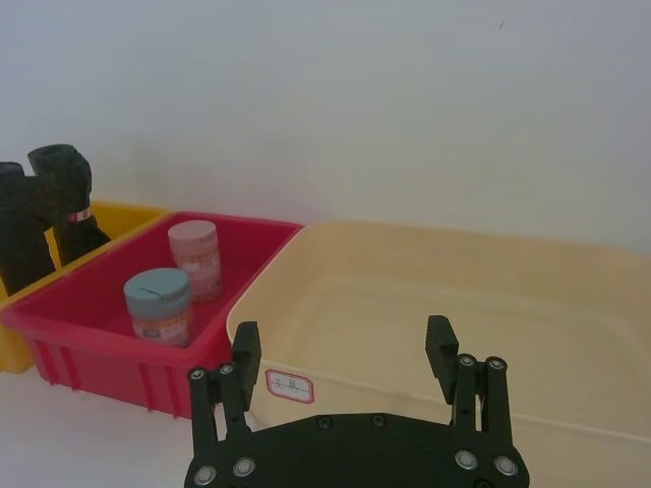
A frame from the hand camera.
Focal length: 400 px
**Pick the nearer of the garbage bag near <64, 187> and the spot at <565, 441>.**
The spot at <565, 441>

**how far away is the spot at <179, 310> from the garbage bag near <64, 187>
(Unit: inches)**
8.4in

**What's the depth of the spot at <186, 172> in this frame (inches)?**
19.6in

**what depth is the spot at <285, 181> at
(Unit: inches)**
18.5in

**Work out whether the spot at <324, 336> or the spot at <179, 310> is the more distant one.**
The spot at <324, 336>

